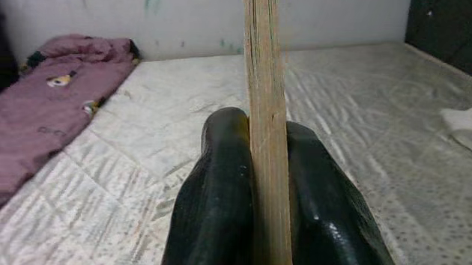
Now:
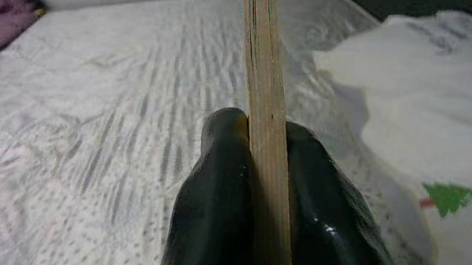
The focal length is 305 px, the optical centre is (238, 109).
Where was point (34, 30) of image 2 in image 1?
[135, 77]
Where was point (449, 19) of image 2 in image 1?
out of view
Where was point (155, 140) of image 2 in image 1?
hidden
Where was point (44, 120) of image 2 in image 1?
[182, 164]
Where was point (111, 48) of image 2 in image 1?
[218, 97]
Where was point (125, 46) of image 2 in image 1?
[232, 96]
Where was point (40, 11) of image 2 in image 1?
[137, 61]
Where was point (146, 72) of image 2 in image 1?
hidden
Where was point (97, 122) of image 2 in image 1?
hidden
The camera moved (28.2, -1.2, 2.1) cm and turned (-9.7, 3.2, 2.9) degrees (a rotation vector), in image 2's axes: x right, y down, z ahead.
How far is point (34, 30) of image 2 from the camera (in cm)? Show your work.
Same point in image 1: (135, 77)
Lens distortion: small
Corrected for the turn = (135, 77) rotated by (9.7, -3.2, -2.9) degrees = (109, 28)
Parallax in x = 109 - 34 = 75 px
Pixels from centre = 109 - 238 = -129 px
Depth = (focal length * move right - pixels from centre * move ahead) / parallax = (305 * 28.2 - (-129) * 2.1) / 75 = (8601 - (-270.9)) / 75 = 8871.9 / 75 = 118.3 cm
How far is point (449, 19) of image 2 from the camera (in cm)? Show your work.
Same point in image 1: out of view, so can't triangulate
Depth: about 59.0 cm
